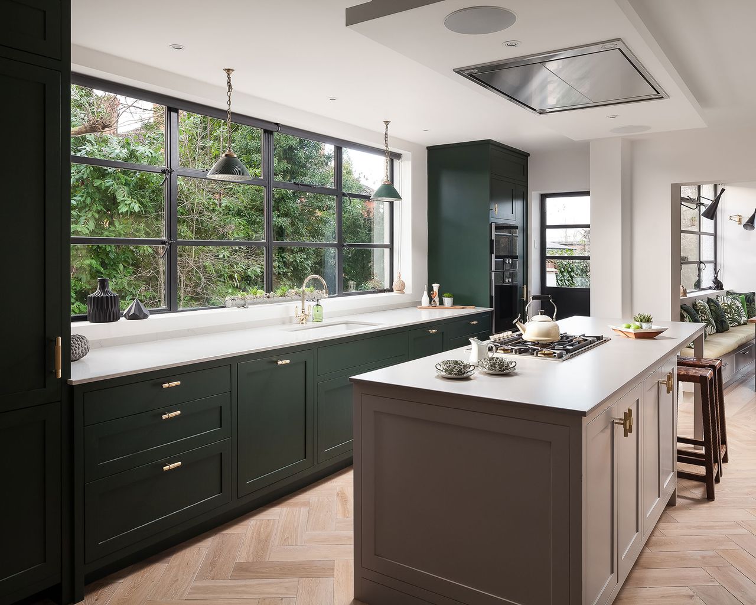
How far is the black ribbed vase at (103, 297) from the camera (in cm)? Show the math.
Endpoints: (103, 277), (103, 323)
Actual span ~ 25.4 cm
Apparent span = 323 - 277 = 46 px
Focal length ~ 600 px
Distance = focal length * actual span / apparent span = 600 * 25.4 / 46 = 331.3 cm
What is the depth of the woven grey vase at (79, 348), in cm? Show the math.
Endpoints: (76, 334), (76, 361)
Actual span ~ 12.9 cm
Apparent span = 361 - 334 = 27 px
Distance = focal length * actual span / apparent span = 600 * 12.9 / 27 = 286.7 cm
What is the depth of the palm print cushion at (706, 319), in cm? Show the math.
Endpoints: (697, 299), (713, 334)
Actual span ~ 42.8 cm
Apparent span = sqrt((713 - 697)**2 + (334 - 299)**2) = 38 px
Distance = focal length * actual span / apparent span = 600 * 42.8 / 38 = 675.8 cm
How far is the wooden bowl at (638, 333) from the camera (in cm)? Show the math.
Endpoints: (611, 328), (667, 329)
Actual span ~ 33.0 cm
Apparent span = sqrt((667 - 611)**2 + (329 - 328)**2) = 56 px
Distance = focal length * actual span / apparent span = 600 * 33.0 / 56 = 353.6 cm
